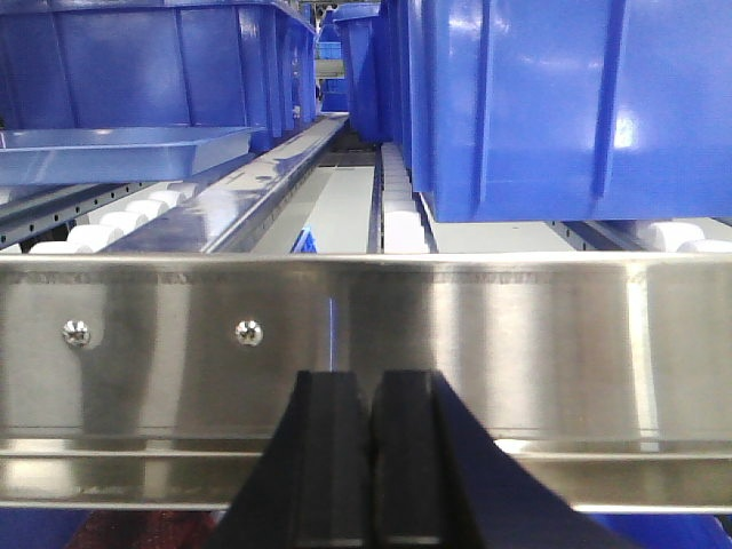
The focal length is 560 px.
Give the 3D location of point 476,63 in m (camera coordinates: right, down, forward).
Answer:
(0.058, -0.100, 0.295)

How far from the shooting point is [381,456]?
8.7 cm

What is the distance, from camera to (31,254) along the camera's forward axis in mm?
198

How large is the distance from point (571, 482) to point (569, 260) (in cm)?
7.4

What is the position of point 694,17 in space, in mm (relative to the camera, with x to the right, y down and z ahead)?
(167, -121, 287)

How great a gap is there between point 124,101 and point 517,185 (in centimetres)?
51.6

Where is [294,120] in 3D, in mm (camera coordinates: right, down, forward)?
(-109, -212, 884)

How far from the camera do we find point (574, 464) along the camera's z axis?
0.646ft

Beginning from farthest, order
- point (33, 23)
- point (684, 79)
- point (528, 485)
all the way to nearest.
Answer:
point (33, 23) > point (684, 79) > point (528, 485)

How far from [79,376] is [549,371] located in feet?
0.549

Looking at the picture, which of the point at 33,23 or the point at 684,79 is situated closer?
the point at 684,79

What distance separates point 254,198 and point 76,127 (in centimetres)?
40.3

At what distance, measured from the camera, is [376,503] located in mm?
77

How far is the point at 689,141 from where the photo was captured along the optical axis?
0.311 meters

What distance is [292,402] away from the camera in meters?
0.101

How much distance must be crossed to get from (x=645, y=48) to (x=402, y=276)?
19.7 cm

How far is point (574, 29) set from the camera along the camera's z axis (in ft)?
0.960

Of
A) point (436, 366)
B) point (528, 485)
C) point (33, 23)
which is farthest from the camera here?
point (33, 23)

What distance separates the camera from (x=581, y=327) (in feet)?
0.653

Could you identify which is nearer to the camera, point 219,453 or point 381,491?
point 381,491

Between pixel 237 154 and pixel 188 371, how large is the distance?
42.0 centimetres

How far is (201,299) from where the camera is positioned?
0.199m

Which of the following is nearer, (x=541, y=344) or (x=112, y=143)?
(x=541, y=344)
